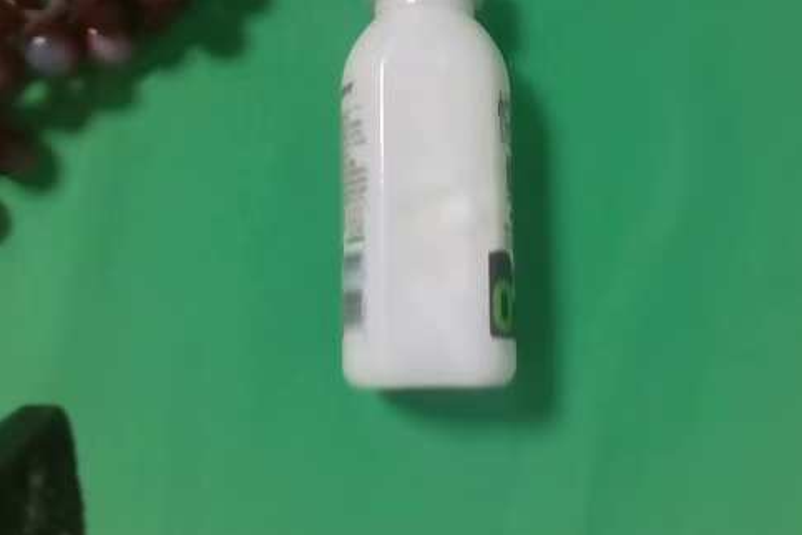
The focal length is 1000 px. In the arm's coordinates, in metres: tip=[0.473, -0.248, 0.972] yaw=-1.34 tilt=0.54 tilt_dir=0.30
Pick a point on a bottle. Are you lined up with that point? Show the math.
Bottle: pixel (429, 291)
Going straight down, the gripper lands at: (460, 379)
Error right in the image: about -0.009 m
Error up in the image: about 0.027 m
Image right, in the arm's axes = (cos(yaw), sin(yaw)) = (cos(-1.34), sin(-1.34)) = (0.229, -0.973)
Image up, in the arm's axes = (-sin(yaw), cos(yaw)) = (0.973, 0.229)
Move = error right * image right + error up * image up = -0.009 * (0.229, -0.973) + 0.027 * (0.973, 0.229) = (0.024, 0.015) m
Goal = tip + move = (0.473, -0.248) + (0.024, 0.015) = (0.497, -0.233) m
Length of the move = sqrt(0.024^2 + 0.015^2) = 0.028 m
Lined up (within 0.02 m)? 0.028 >= 0.02, so no
